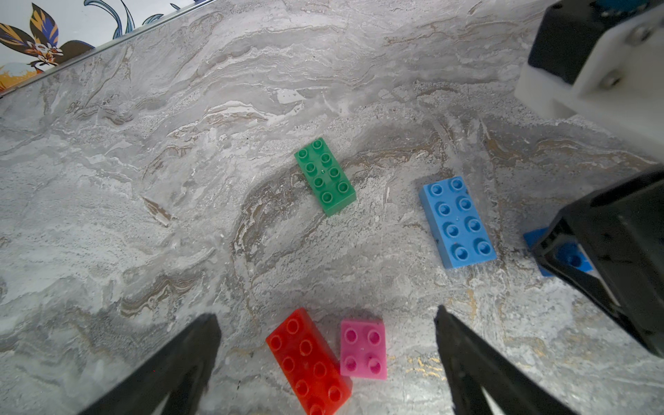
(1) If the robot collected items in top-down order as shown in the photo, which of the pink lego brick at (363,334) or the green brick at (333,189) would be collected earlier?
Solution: the green brick
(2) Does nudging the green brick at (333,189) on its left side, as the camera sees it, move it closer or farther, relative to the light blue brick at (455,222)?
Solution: closer
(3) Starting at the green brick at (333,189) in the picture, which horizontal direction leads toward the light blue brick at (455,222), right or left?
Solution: right
